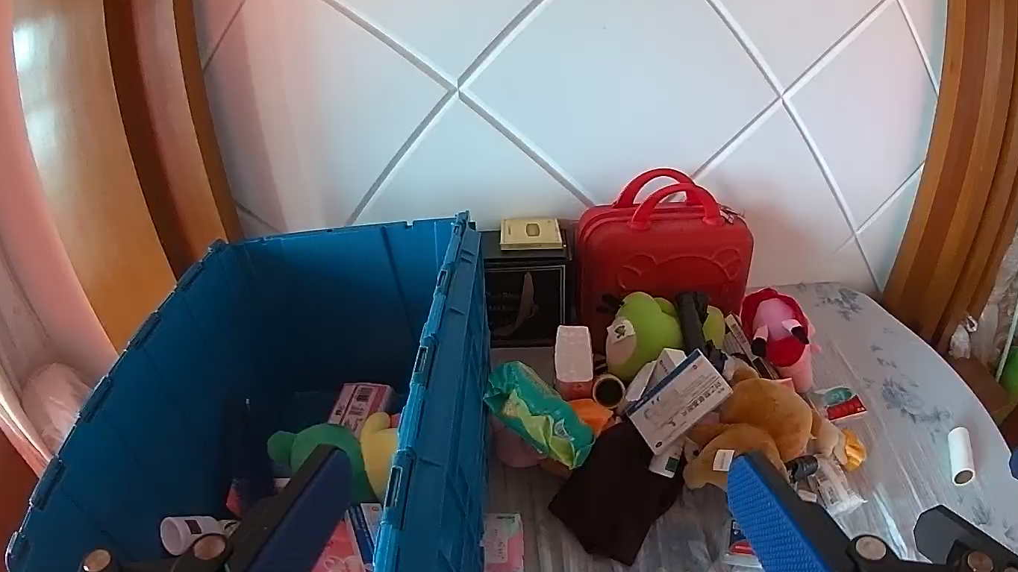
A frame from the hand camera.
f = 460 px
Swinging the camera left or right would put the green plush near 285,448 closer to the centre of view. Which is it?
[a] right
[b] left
b

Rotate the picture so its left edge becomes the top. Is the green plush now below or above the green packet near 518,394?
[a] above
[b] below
a

